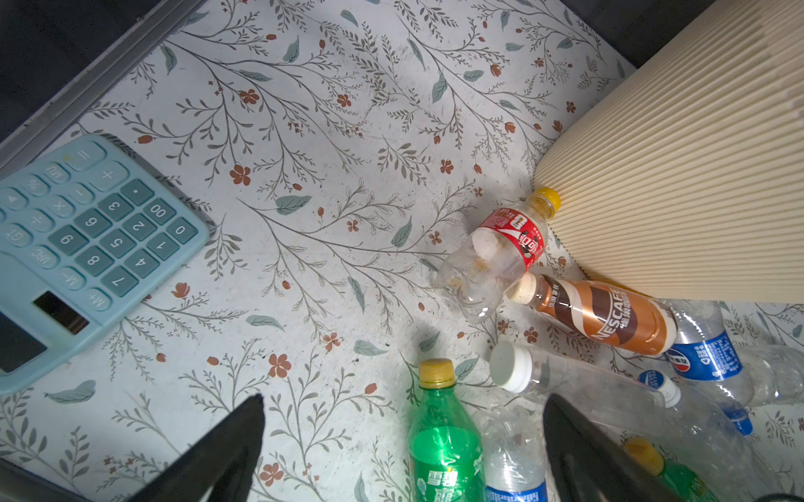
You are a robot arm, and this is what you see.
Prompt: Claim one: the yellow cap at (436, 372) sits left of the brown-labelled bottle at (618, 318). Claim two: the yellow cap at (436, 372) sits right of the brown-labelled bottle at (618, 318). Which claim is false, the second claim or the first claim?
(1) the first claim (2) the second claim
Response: (2) the second claim

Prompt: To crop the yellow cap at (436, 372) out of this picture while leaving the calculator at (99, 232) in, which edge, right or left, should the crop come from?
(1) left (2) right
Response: (2) right

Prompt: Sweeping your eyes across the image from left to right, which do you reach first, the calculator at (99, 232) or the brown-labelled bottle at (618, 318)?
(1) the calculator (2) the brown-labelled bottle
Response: (1) the calculator

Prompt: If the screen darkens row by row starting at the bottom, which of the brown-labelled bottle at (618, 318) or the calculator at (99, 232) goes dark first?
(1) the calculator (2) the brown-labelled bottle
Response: (2) the brown-labelled bottle

